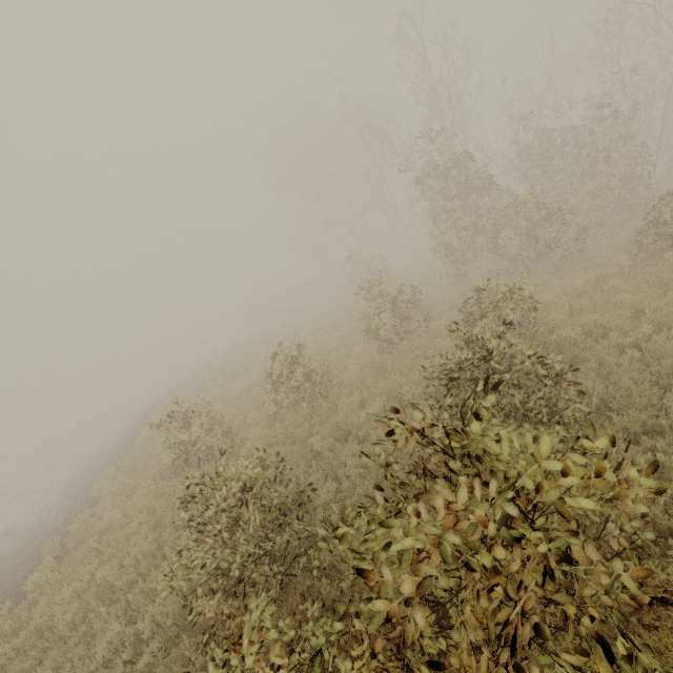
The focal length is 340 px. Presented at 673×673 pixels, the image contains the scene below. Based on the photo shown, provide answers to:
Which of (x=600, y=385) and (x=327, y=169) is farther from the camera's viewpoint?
(x=327, y=169)

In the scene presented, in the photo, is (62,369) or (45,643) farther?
(62,369)

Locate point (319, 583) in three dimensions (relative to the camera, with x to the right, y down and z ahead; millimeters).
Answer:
(-250, 3552, 4848)

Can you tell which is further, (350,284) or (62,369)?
(62,369)

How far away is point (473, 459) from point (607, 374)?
5882 millimetres

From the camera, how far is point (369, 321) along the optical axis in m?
11.8

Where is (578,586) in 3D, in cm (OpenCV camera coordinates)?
(163, 168, 227)

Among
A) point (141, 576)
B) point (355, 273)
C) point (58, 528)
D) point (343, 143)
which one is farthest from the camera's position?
point (343, 143)

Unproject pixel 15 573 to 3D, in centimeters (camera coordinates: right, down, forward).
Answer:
(-833, 615, 873)

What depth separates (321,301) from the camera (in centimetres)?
2306

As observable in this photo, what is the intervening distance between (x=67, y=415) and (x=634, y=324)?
32658mm

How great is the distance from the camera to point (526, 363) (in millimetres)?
4543

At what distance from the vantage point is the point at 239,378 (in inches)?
573

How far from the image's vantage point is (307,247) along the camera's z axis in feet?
105

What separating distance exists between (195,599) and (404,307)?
370 inches

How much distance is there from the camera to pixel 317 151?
102 ft

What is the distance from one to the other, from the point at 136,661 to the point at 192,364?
1990 cm

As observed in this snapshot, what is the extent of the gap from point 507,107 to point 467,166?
11554 millimetres

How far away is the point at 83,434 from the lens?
60.1 feet

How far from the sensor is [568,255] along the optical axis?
12.7m

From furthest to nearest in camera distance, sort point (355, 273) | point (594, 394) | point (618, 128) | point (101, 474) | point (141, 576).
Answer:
point (355, 273) → point (618, 128) → point (101, 474) → point (141, 576) → point (594, 394)

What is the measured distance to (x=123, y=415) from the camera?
18.5 metres

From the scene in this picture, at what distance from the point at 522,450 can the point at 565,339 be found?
5844 mm
